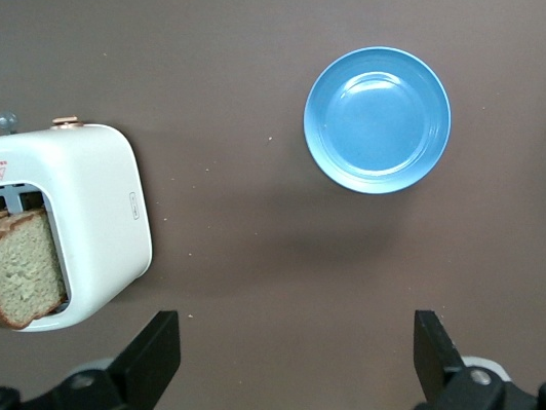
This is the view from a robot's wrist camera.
If the fingers spread to 80 mm, is the blue plate at <378, 107> narrow enough for them? True or false?
Answer: False.
To reach the blue plate at <378, 107>, does the bread slice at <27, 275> need to go left or right, judging by the image?
Answer: Right.
What displacement of the toaster at <75, 169>, in camera-frame left/right, up/down and forward/back, would make it coincide with the bread slice at <27, 275>? I need it in millimetres.
Answer: 30 mm left, 110 mm down, 32 mm back.
Tell me whether the blue plate at <378, 107> needs to go down or up in the image to reach the toaster.
Answer: Down.
